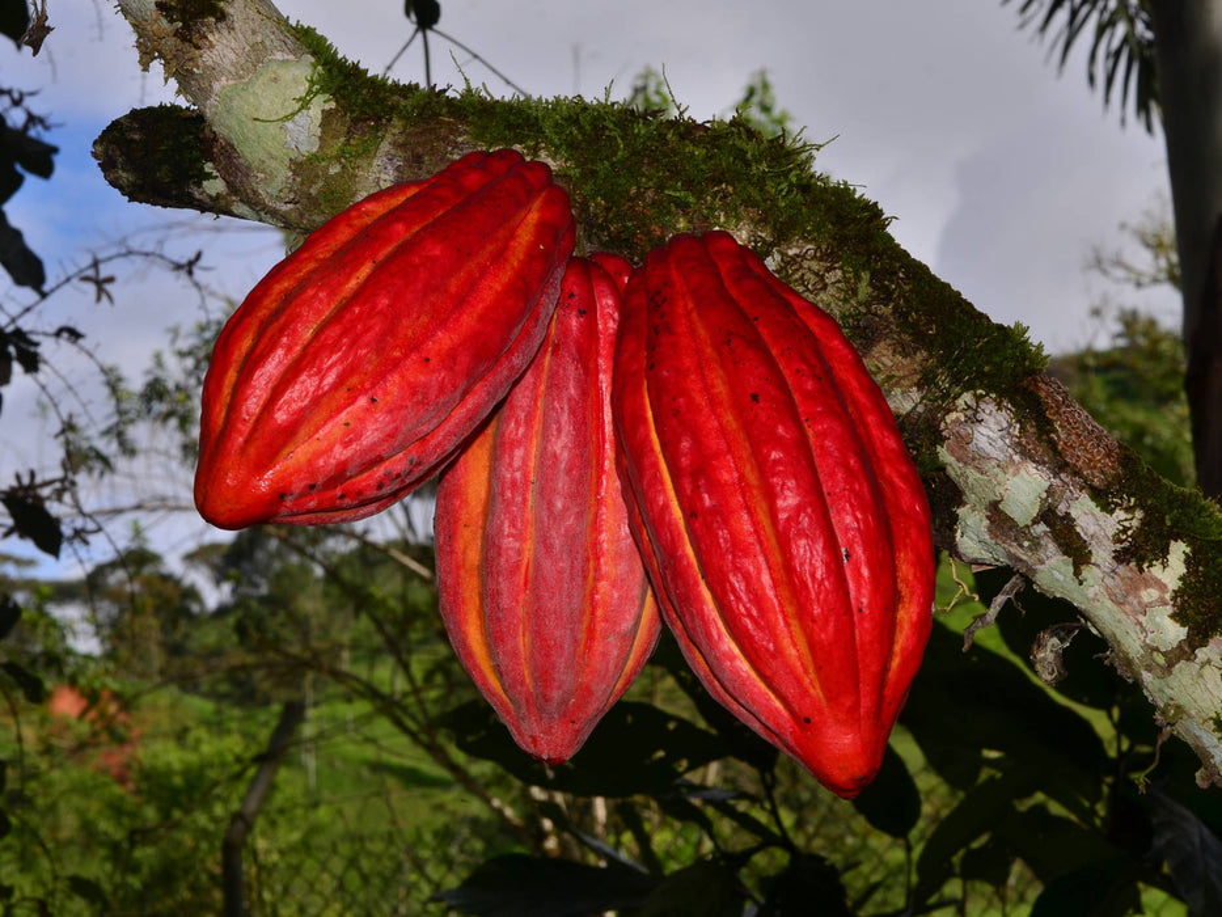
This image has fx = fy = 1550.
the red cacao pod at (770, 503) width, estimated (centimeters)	9.2
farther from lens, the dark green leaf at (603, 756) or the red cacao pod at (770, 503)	dark green leaf
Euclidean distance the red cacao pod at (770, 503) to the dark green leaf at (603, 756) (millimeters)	336
